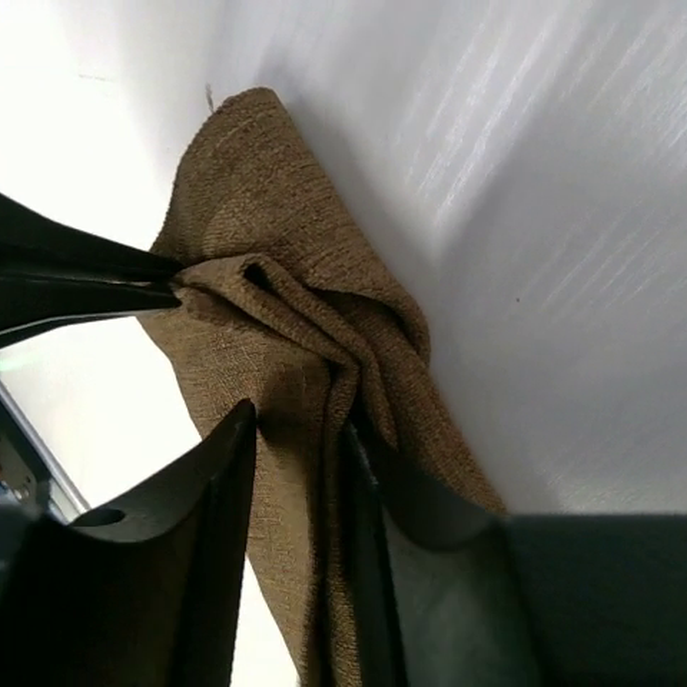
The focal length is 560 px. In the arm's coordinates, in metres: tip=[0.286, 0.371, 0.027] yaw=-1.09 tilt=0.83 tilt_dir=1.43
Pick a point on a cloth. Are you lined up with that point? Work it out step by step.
Cloth: at (294, 321)
Where the gripper would land if lowered vertically: (293, 410)
Error right in the picture ≈ 0.009 m
Error up in the picture ≈ 0.032 m
Picture right, in the arm's axes = (cos(yaw), sin(yaw)) = (cos(-1.09), sin(-1.09)) = (0.462, -0.887)
Picture up, in the arm's axes = (-sin(yaw), cos(yaw)) = (0.887, 0.462)
Move = error right × picture right + error up × picture up = 0.009 × (0.462, -0.887) + 0.032 × (0.887, 0.462) = (0.033, 0.007) m
New position = tip + move = (0.286, 0.371) + (0.033, 0.007) = (0.319, 0.378) m
Distance to move = √(0.033² + 0.007²) = 0.034 m
Lined up (within 0.02 m)? 0.034 ≥ 0.02, so no
